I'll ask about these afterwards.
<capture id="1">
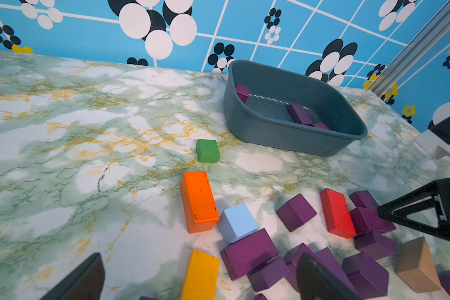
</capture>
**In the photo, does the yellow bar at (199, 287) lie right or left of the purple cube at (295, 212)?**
Left.

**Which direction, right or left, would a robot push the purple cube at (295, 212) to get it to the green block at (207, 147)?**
Left.

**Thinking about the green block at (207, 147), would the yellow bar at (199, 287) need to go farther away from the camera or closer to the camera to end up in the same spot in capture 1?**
Farther.

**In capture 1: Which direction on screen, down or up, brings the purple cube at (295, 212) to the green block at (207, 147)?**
Up.

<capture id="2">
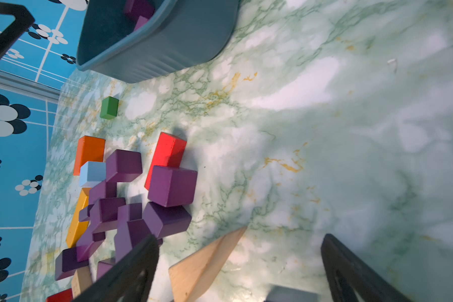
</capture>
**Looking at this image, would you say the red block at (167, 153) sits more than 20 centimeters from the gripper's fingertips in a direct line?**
No.

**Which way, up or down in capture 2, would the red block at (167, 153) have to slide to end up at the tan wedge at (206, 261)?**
Down.

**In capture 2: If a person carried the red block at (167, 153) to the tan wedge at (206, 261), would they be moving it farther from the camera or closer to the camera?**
Closer.

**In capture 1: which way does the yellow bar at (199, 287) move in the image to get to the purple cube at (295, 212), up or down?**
Up.

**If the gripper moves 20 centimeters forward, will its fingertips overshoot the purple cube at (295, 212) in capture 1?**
Yes.

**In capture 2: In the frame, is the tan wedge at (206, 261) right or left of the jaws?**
Left.

